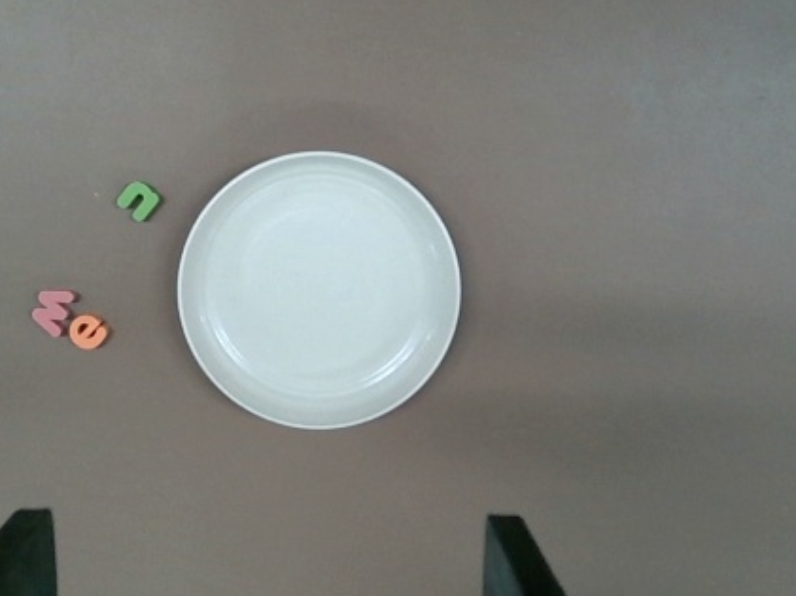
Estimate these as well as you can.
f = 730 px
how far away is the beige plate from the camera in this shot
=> About 20.9 in.
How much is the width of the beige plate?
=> About 7.9 in.
